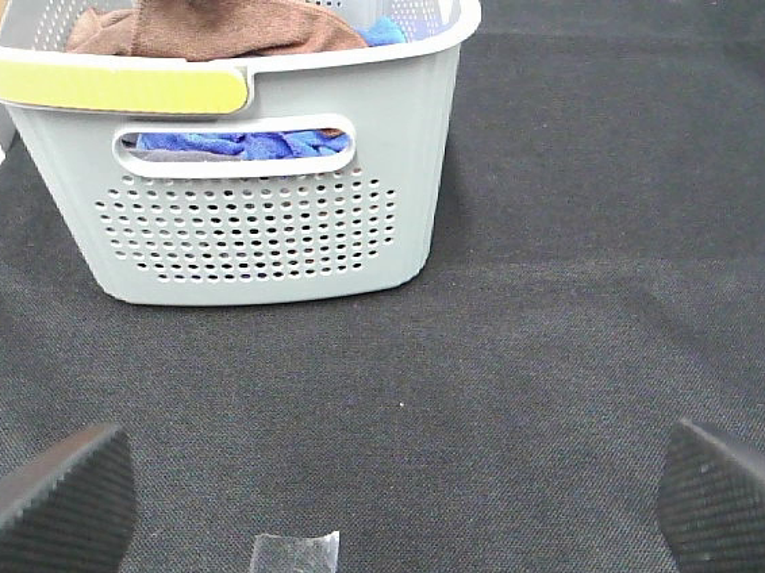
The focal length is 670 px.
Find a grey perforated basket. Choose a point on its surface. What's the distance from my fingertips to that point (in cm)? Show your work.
Where the fingertips would meet: pixel (398, 470), depth ≈ 12.1 cm
Grey perforated basket: pixel (260, 230), depth ≈ 40.1 cm
Forward = object depth - fingertip depth = 40.1 - 12.1 = 28.0 cm
Right of the fingertips ≈ -8.3 cm
Down from the fingertips ≈ -7.0 cm
Total distance = √(forward² + right² + down²) = √(28.0² + (-8.3)² + (-7.0)²) = 30.0 cm
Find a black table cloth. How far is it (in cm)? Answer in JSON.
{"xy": [429, 541], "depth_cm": 36.1}
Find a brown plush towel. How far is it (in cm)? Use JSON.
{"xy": [219, 27], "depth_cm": 48.6}
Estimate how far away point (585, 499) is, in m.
0.379
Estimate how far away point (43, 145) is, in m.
0.342
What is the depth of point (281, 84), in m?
0.316
